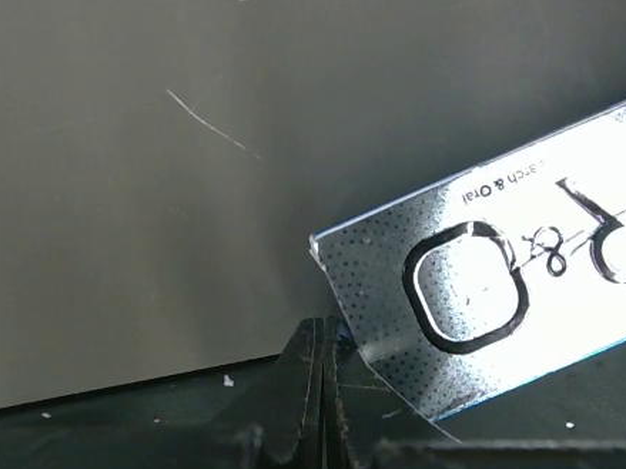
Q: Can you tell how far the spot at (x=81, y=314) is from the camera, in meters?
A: approx. 0.162 m
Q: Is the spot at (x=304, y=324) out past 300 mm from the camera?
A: no
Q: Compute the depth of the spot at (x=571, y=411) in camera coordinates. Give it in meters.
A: approx. 0.152 m
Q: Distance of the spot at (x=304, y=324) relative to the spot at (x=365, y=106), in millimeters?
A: approx. 61 mm
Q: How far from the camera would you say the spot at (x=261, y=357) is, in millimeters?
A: approx. 159 mm
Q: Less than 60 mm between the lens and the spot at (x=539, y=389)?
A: no
